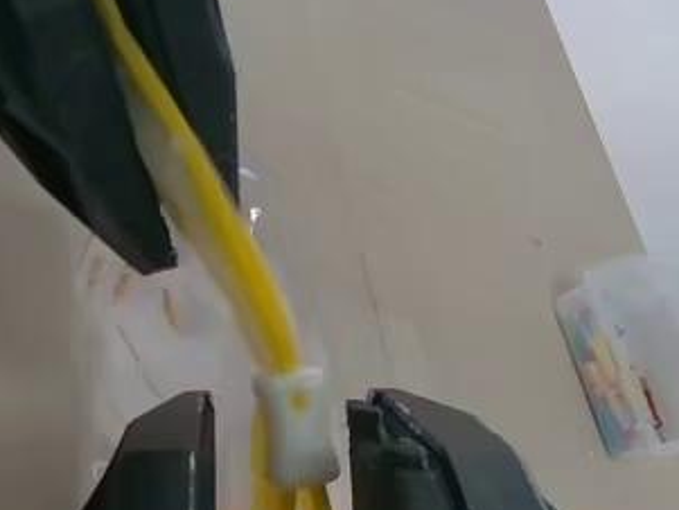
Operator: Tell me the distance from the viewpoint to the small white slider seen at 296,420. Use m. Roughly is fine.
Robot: 0.09 meters
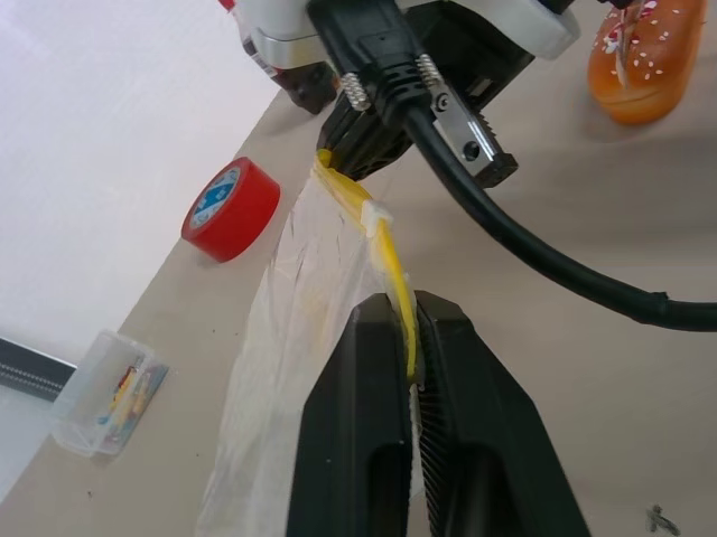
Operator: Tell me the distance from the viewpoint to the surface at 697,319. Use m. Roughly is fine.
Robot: 0.07 meters
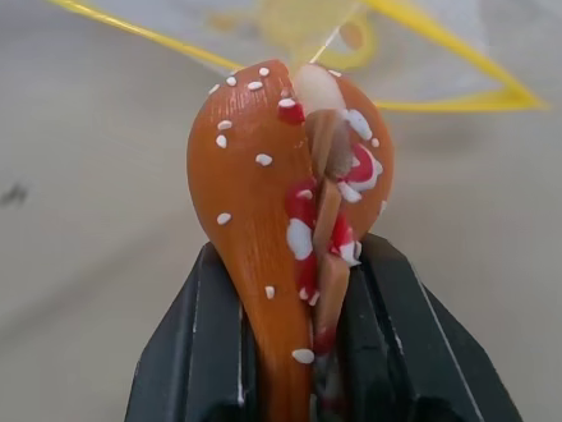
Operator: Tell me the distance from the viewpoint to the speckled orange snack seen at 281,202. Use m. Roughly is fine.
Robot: 0.07 meters
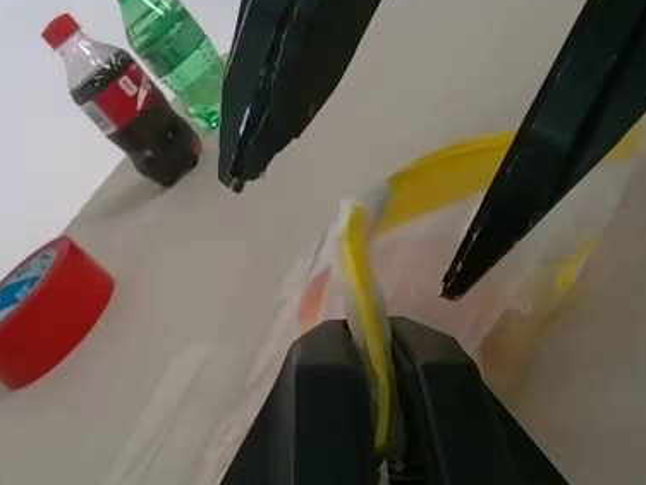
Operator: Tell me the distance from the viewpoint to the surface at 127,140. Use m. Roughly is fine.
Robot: 0.56 meters
